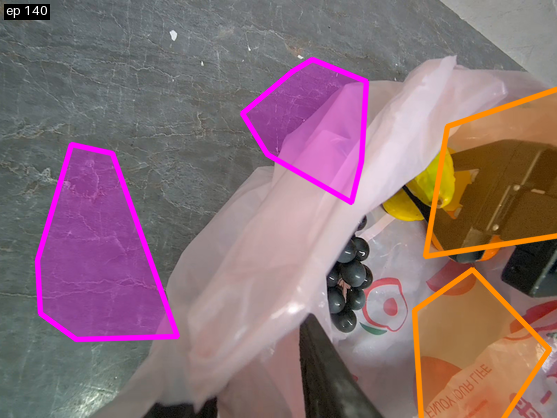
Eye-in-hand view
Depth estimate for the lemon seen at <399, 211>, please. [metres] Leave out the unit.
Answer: 0.206
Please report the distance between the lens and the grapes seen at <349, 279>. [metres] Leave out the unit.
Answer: 0.187
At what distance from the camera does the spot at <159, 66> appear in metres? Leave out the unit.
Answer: 0.190
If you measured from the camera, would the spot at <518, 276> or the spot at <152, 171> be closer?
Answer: spot at <518, 276>
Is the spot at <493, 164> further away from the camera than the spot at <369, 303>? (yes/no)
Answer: No
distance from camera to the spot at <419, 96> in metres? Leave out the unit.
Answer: 0.104
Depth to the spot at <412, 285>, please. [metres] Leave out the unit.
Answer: 0.241
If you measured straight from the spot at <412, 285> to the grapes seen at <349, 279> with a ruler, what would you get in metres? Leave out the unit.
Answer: 0.094
